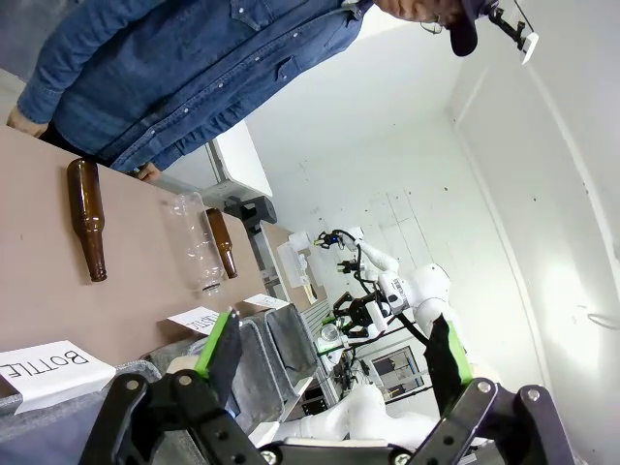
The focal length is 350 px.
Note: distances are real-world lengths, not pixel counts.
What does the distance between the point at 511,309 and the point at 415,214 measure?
1422 millimetres

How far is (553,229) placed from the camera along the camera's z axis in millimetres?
2393

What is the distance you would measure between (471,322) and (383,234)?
1268mm

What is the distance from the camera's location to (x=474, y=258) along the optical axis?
3.300 m

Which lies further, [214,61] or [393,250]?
[393,250]

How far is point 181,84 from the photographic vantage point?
50.6cm

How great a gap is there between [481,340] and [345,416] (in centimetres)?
287.0

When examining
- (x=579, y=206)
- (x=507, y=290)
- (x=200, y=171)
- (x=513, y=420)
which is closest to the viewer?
(x=513, y=420)

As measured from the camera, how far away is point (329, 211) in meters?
3.559

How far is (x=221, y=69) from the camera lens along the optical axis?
1.653ft

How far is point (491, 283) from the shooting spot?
3.244 meters

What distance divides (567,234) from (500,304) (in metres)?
1.187

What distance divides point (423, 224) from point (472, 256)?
1.964 feet

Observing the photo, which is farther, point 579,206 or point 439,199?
point 439,199

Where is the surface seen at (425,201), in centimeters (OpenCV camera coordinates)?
(111.1, -50.6, 343.1)

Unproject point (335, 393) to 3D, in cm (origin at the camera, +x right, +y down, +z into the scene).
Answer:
(10.8, 82.8, 190.5)

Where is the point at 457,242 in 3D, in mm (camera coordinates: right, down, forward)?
(1423, -79, 3344)

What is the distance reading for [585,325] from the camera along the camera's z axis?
87.87 inches

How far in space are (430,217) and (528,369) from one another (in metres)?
1.949

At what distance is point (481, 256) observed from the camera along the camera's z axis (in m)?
3.289

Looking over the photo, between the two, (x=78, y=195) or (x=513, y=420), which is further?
(x=78, y=195)

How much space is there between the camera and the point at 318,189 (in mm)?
3591

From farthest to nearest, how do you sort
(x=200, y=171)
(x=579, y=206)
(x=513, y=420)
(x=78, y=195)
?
1. (x=579, y=206)
2. (x=200, y=171)
3. (x=78, y=195)
4. (x=513, y=420)
